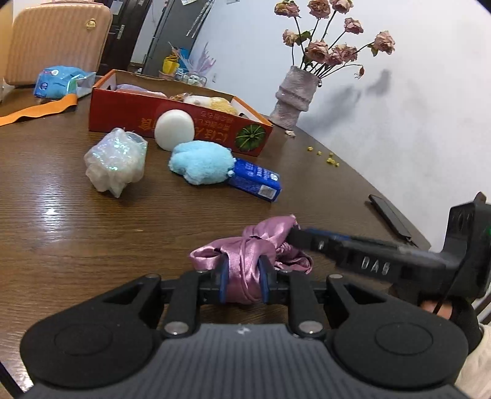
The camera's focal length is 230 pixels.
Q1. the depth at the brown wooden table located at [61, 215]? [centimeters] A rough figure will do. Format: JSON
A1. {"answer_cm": 16}

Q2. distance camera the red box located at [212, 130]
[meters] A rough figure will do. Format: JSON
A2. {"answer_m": 0.38}

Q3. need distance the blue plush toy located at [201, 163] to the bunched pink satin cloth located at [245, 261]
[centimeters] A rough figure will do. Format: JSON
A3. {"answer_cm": 17}

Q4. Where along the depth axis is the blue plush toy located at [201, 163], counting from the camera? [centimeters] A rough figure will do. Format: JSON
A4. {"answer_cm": 28}

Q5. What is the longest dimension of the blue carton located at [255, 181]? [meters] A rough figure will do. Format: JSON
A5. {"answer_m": 0.08}

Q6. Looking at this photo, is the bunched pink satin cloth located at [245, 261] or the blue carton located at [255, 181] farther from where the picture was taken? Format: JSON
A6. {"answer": "blue carton"}

